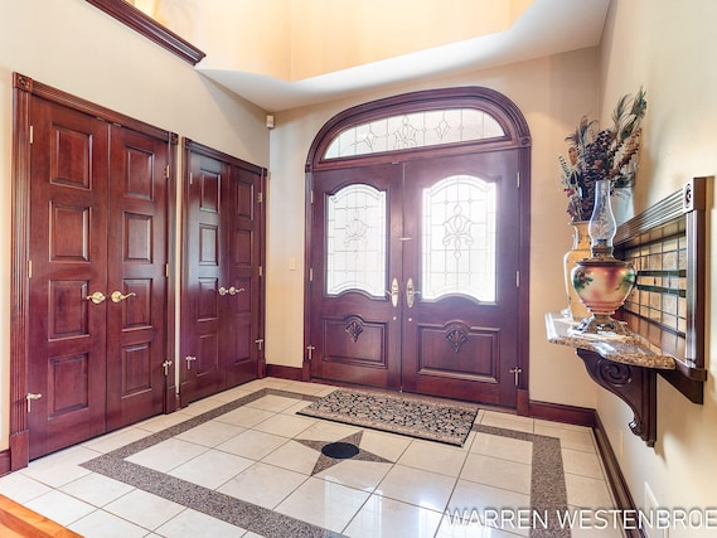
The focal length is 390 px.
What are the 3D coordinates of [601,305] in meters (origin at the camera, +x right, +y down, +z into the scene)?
(0.86, 0.13, 1.43)

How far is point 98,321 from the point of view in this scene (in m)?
2.57

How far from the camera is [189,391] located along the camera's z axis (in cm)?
329

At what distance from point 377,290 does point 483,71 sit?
213 centimetres

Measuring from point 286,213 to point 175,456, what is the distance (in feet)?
8.35

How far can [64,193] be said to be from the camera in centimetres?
235

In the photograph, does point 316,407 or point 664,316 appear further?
point 316,407

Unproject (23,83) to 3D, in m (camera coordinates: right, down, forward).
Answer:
(-1.90, -1.05, 2.14)

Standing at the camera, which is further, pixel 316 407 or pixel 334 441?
pixel 316 407

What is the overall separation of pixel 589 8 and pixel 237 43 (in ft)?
8.65

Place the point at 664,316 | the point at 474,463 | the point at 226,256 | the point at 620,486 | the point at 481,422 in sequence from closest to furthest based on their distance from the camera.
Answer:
the point at 664,316 → the point at 620,486 → the point at 474,463 → the point at 481,422 → the point at 226,256

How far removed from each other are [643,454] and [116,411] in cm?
308

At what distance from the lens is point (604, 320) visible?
1.50 m

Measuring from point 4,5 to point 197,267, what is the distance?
2002mm

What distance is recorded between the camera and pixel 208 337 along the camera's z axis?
3.50 metres

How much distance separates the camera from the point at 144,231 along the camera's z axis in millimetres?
2879

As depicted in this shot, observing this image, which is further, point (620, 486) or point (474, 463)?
point (474, 463)

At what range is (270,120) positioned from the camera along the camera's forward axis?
4.21 meters

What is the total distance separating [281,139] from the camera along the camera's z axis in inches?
167

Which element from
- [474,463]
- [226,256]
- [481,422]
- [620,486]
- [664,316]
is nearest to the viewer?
[664,316]

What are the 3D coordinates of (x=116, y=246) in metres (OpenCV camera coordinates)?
(-1.70, -0.16, 2.67)

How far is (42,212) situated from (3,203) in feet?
0.60

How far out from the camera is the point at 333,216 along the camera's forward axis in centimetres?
400
